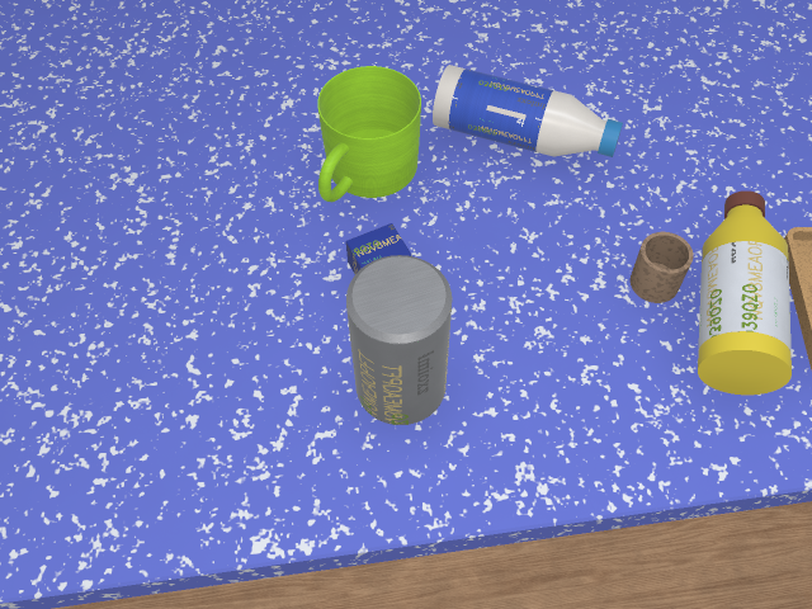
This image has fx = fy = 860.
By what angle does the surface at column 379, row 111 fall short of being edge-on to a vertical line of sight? around 3°
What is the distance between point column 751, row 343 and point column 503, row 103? around 0.286 metres
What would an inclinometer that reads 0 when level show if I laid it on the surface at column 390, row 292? around 0°
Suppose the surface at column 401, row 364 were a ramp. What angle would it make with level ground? around 90°
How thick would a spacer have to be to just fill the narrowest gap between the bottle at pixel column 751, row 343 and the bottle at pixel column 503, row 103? around 0.099 metres
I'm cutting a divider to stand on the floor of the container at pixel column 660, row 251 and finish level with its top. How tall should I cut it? around 0.035 metres
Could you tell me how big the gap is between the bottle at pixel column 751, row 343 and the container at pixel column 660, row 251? around 0.010 metres
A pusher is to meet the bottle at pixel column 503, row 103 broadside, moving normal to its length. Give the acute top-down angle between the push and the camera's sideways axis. around 69°
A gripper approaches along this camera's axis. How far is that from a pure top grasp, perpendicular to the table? around 33°
